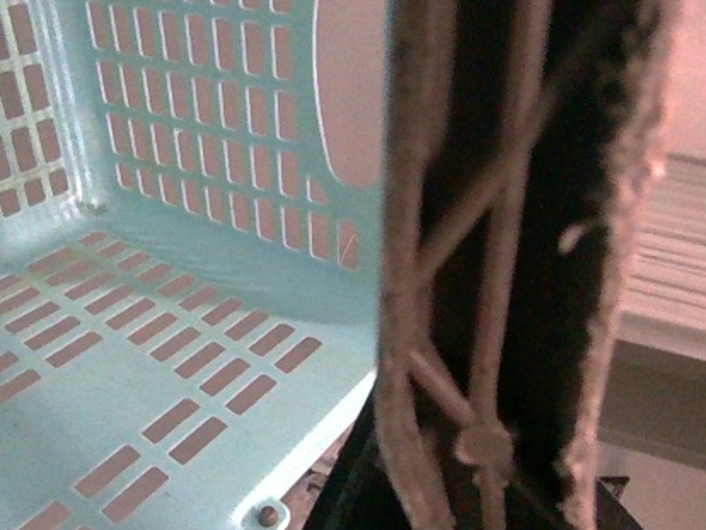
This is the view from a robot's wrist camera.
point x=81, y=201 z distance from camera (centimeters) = 35.4
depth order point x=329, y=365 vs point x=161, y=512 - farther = point x=329, y=365
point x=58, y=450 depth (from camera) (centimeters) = 24.5
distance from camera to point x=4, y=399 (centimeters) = 26.4
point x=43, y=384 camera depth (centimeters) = 27.0
